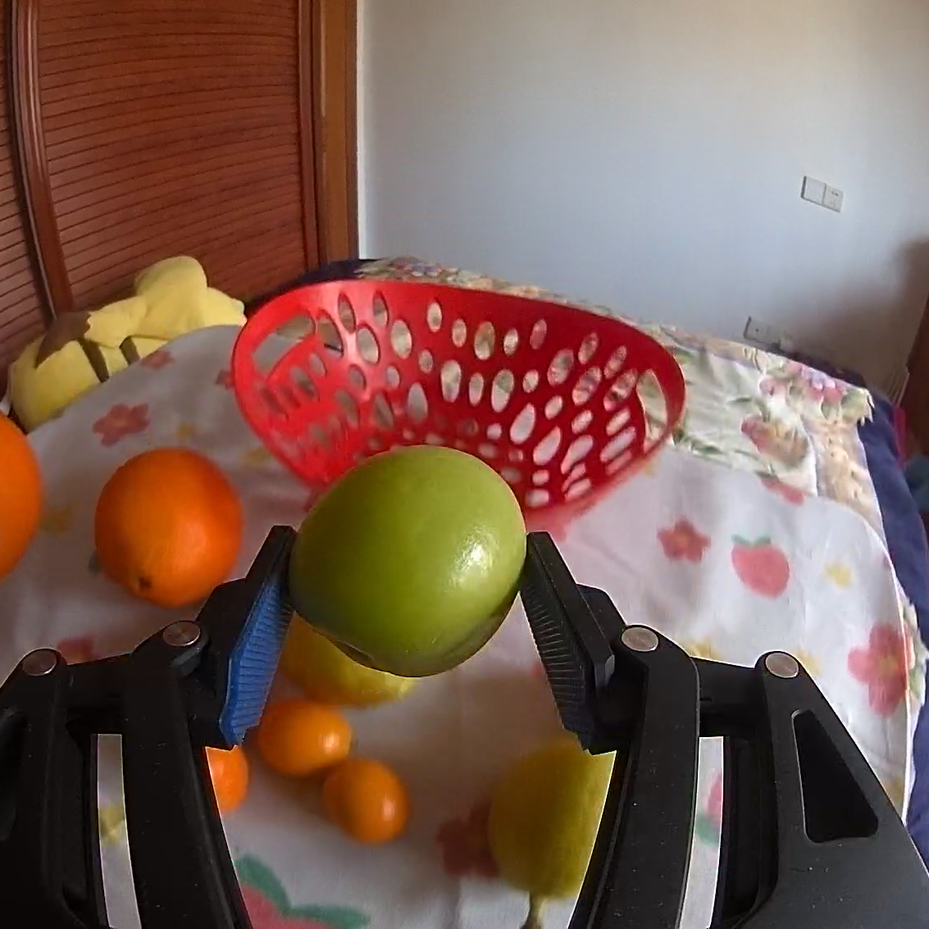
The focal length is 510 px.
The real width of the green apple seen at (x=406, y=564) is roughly 4.6 cm.
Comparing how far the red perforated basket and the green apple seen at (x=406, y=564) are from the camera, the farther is the red perforated basket.
